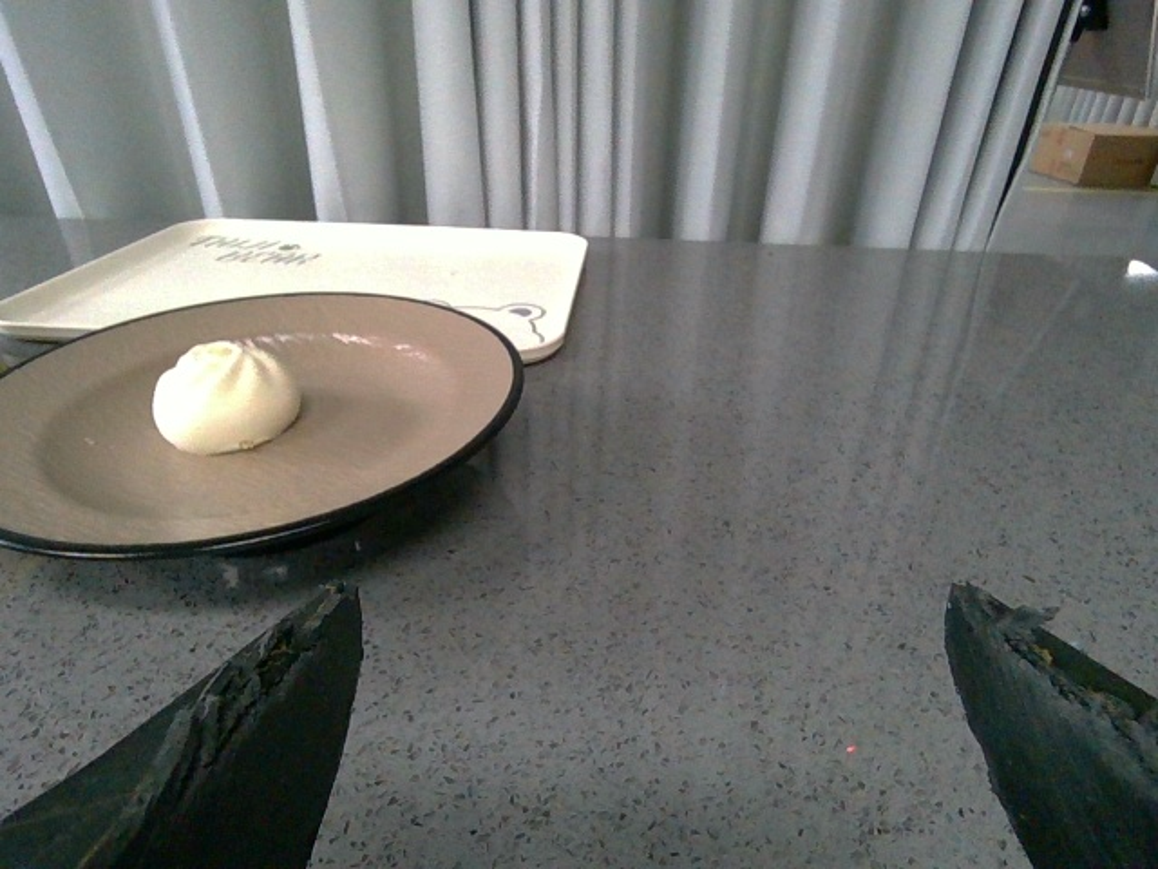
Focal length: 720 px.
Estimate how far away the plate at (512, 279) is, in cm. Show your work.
Actual size ≈ 38.3 cm
Edge pixels: (58, 275), (575, 298)
Size in the image = √((575 − 58)² + (298 − 275)²) = 518 px
Distance from the camera = focal length × actual size ÷ size in the image = 720 × 38.3 ÷ 518 = 53.2 cm
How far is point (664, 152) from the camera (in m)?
0.694
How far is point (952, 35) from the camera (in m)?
0.601
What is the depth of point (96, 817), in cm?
6.0
